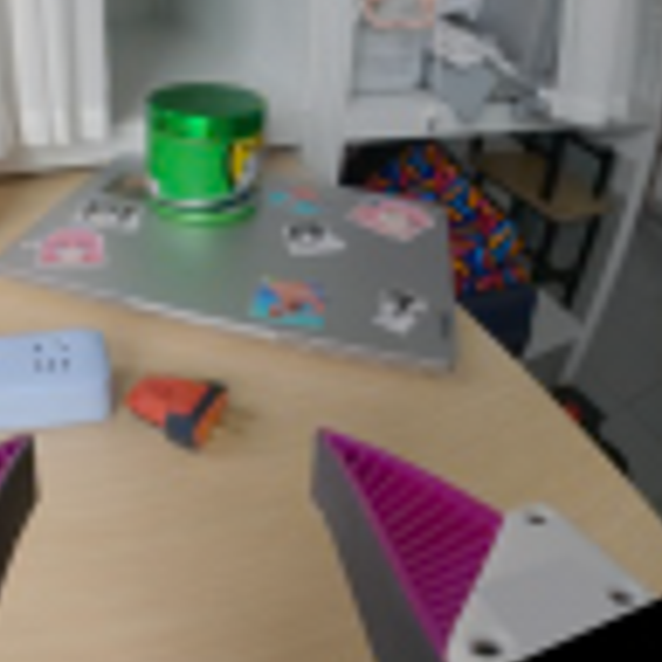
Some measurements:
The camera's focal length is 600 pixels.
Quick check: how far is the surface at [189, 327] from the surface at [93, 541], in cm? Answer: I'd say 16.1 cm.
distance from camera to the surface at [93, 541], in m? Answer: Roughly 0.240 m from the viewpoint.
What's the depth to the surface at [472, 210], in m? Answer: The surface at [472, 210] sits about 0.909 m away.
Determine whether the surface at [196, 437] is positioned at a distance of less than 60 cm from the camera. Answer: Yes.
